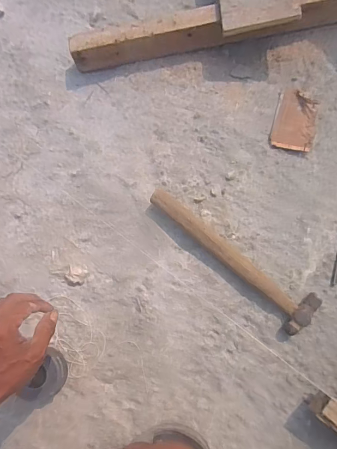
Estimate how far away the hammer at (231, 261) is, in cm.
59.8
